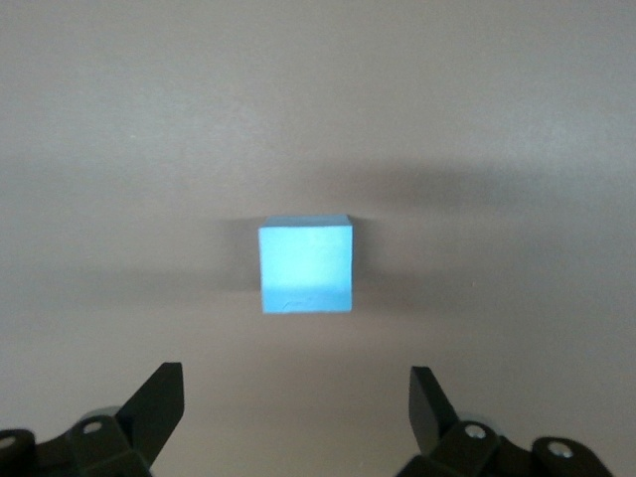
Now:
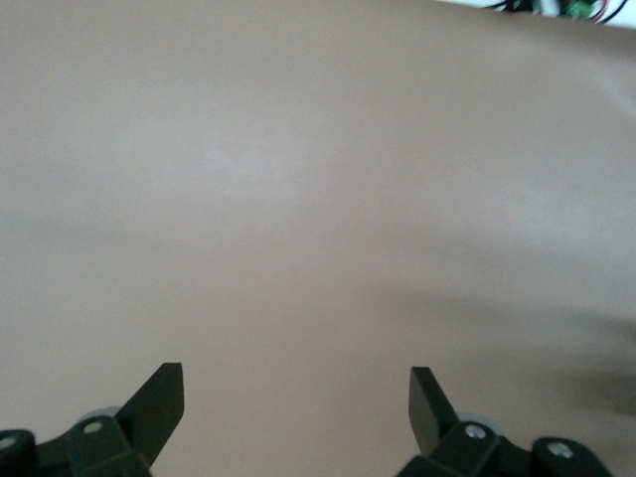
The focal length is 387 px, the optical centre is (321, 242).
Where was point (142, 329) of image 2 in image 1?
[37, 407]
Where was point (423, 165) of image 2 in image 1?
[510, 28]
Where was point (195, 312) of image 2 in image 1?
[124, 365]
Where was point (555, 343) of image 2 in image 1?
out of view
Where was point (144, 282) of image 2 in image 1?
[19, 328]
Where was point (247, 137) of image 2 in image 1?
[155, 18]
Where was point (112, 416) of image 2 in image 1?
on the gripper
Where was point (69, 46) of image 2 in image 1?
out of view
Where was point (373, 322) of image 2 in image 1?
[441, 334]
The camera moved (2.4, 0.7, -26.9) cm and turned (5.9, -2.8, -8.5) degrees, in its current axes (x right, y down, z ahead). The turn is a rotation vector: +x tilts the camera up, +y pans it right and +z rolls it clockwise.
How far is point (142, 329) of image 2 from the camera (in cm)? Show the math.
Same point in image 1: (37, 407)
Lens distortion: small
With the camera's turn undone = (37, 407) rotated by (-5.9, 2.8, 8.5) degrees = (29, 405)
Shift in x = 29 − 142 = -113 px
Pixels from centre = 29 − 321 = -292 px
Depth = (focal length × move right − pixels from centre × move ahead) ÷ shift = (387 × 2.4 − (-292) × (-26.9)) ÷ (-113) = (928.8 − 7854.8) ÷ (-113) = -6926 ÷ (-113) = 61.3 cm
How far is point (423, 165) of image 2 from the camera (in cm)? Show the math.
Same point in image 1: (510, 28)
Lens distortion: small
With the camera's turn undone = (510, 28) rotated by (-5.9, 2.8, 8.5) degrees = (551, 103)
Shift in x = 551 − 423 = 128 px
Pixels from centre = 551 − 321 = 230 px
Depth = (focal length × move right − pixels from centre × move ahead) ÷ shift = (387 × 2.4 − 230 × (-26.9)) ÷ 128 = (928.8 − (-6187)) ÷ 128 = 7115.8 ÷ 128 = 55.6 cm
